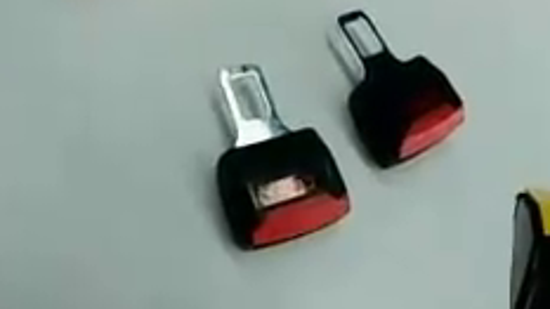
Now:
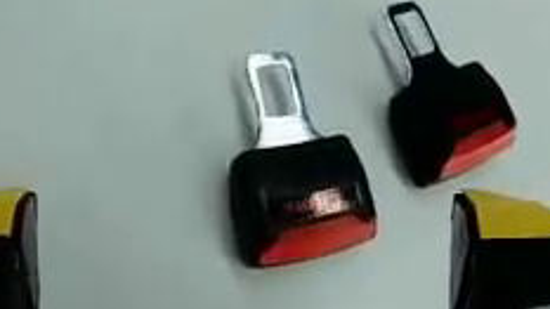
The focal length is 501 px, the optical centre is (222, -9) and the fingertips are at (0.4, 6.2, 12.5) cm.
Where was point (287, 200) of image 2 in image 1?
[269, 189]
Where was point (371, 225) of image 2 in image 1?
[345, 204]
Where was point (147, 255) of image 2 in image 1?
[149, 250]
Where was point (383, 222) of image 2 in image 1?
[355, 201]
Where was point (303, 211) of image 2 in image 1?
[284, 197]
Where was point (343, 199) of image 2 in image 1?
[317, 184]
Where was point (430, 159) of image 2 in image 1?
[389, 142]
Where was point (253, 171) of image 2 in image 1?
[239, 167]
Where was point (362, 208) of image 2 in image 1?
[335, 190]
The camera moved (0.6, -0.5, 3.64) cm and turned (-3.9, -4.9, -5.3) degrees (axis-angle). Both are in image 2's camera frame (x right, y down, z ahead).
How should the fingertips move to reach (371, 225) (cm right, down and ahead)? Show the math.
Same point in image 1: (345, 204)
Lens distortion: too large to triangulate
Depth ≈ 19.0 cm
Right of the camera ≈ 6.3 cm
Down from the camera ≈ 10.0 cm
From the fingertips = (right, down, depth) − fingertips = (6.3, 10.0, 19.0) − (0.4, 6.2, 12.5) = (5.9, 3.8, 6.5) cm
Between the fingers? no
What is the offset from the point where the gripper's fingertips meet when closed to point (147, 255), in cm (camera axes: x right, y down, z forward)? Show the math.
Same point in image 1: (149, 250)
Lens distortion: significant, but it mostly cancels in the depth
Without the rotation = (149, 250) rotated by (3.9, 4.9, 5.3) degrees = (173, 200)
Parallax in y = 200 − 255 = -55 px
Pixels from centre = 200 − (-9) = 209 px
Depth = (focal length × move down − pixels from centre × move ahead) / parallax = (501 × (-0.5) − 209 × 3.64) / (-55) = (-250.5 − 760.76) / (-55) = -1011.26 / (-55) = 18.4 cm
Right of the camera ≈ -3.1 cm
Down from the camera ≈ 10.9 cm
From the fingertips = (right, down, depth) − fingertips = (-3.1, 10.9, 18.4) − (0.4, 6.2, 12.5) = (-3.5, 4.7, 5.9) cm
Between the fingers? no
